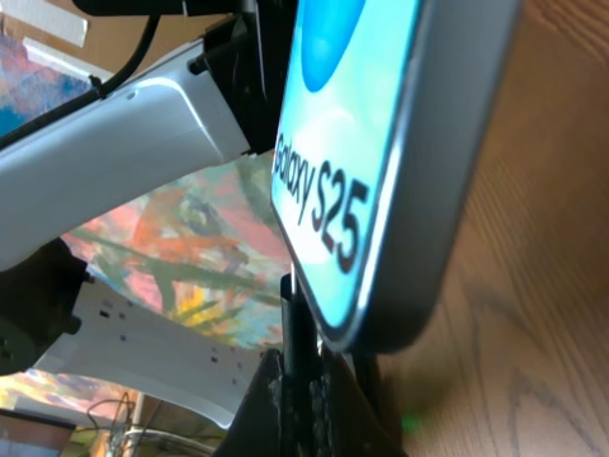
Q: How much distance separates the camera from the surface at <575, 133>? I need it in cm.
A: 38.9
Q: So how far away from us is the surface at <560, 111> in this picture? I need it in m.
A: 0.410
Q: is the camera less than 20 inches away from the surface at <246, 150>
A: Yes.
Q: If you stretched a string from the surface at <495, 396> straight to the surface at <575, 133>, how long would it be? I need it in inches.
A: 9.9
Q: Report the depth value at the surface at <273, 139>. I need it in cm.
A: 22.0
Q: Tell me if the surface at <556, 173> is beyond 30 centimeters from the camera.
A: Yes.
